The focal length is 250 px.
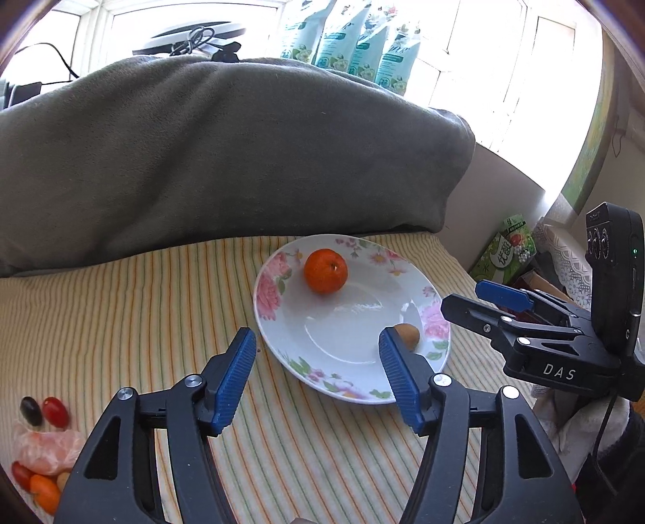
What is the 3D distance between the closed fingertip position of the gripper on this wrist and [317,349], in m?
0.07

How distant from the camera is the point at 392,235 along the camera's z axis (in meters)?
0.32

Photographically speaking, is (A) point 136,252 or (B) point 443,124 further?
(B) point 443,124

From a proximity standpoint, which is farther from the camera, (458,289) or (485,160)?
(485,160)

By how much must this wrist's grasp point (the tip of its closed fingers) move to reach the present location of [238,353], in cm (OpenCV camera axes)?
(-3.2, 0.0, -3.8)

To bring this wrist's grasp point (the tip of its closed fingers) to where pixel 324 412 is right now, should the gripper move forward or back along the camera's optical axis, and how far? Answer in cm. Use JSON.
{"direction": "forward", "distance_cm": 2.6}

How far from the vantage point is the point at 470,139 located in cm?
27.9

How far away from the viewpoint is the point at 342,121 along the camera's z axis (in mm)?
210

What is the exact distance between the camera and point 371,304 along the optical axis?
24.2 cm

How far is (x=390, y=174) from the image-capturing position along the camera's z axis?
0.890 ft

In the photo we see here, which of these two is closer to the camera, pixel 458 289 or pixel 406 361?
pixel 406 361

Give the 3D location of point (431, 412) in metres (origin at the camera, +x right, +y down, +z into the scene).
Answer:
(0.035, 0.045, 0.062)

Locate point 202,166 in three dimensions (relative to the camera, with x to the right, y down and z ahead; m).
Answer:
(-0.101, -0.089, 0.187)

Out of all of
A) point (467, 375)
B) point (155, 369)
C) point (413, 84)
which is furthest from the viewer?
point (413, 84)

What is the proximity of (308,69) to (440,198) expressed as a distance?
0.864 ft

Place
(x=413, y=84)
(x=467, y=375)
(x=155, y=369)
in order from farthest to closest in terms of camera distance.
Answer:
(x=413, y=84) → (x=467, y=375) → (x=155, y=369)

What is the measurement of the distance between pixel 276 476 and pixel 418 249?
1.047 feet

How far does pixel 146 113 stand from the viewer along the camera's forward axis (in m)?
0.12

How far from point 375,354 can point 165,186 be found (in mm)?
238

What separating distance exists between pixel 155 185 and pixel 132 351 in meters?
0.14

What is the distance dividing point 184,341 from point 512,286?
2.537ft

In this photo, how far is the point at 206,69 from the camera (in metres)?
0.13

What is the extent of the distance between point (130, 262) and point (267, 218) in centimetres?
15.4

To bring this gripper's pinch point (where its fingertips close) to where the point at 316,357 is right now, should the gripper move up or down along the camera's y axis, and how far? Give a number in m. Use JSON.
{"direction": "down", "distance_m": 0.033}

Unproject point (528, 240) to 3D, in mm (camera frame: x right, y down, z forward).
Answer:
(568, -74, 485)

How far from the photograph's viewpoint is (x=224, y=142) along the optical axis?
18.2cm

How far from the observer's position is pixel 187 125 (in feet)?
0.50
